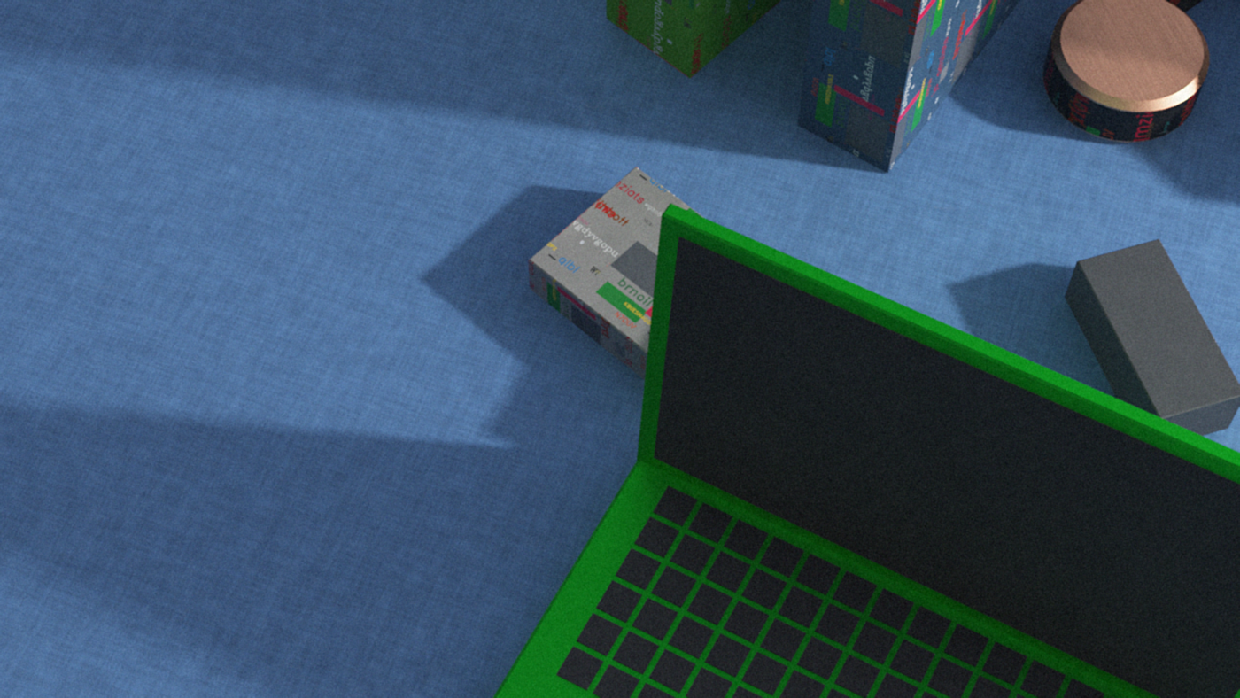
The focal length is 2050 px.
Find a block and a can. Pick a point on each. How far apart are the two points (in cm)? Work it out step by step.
Block: at (1153, 337), depth: about 101.3 cm
Can: at (1126, 67), depth: about 110.2 cm
Difference in the image plane: about 14.6 cm
Depth difference = 110.2 - 101.3 = 8.9 cm
Total distance = sqrt(difference in the image plane^2 + depth difference^2) = sqrt(14.6^2 + 8.9^2) = 17.1 cm
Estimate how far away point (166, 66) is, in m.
1.144
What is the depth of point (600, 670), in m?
0.944
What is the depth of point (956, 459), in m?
0.875
